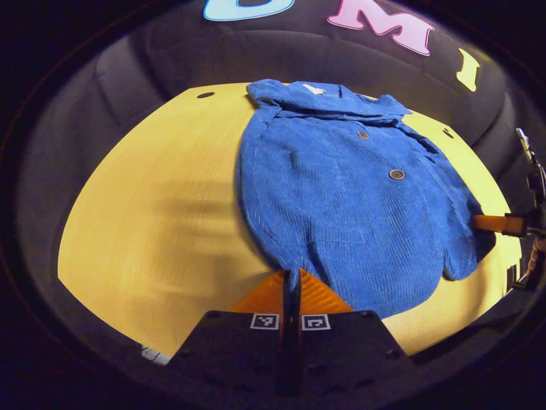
<question>If I'm looking through this camera, how far away is the surface at 159,231?</question>
<answer>169 millimeters from the camera.</answer>
<question>If I'm looking through this camera, how far away is the surface at 231,192?</question>
<answer>199 millimeters from the camera.</answer>
<question>If I'm looking through this camera, how far away is the surface at 420,217?</question>
<answer>150 millimeters from the camera.</answer>
<question>If I'm looking through this camera, how far away is the surface at 213,230?</question>
<answer>170 millimeters from the camera.</answer>
<question>If I'm looking through this camera, how far away is the surface at 263,99?</question>
<answer>296 millimeters from the camera.</answer>
